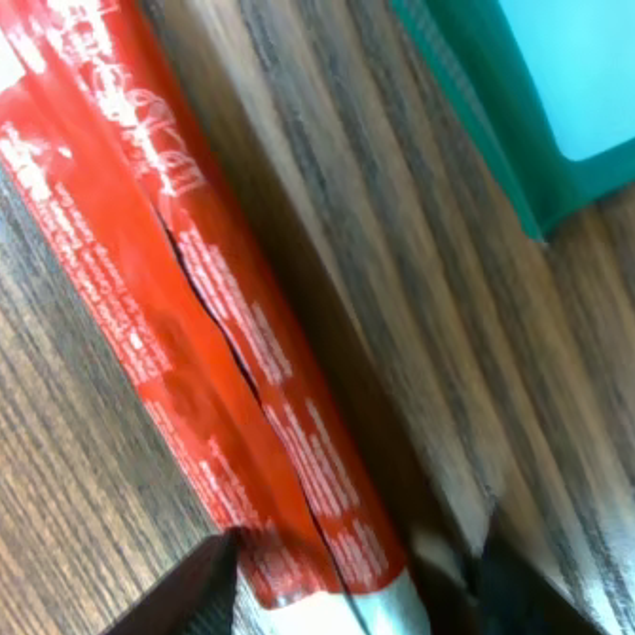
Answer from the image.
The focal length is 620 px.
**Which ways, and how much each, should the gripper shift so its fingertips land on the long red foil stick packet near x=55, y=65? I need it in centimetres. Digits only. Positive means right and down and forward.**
[-3.8, -7.1, 1.2]

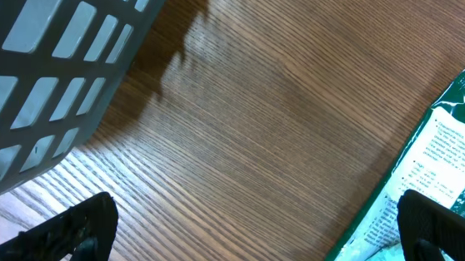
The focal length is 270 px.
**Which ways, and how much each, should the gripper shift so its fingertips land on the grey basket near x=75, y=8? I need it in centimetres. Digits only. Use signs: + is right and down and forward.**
[-8.4, -6.1, 6.2]

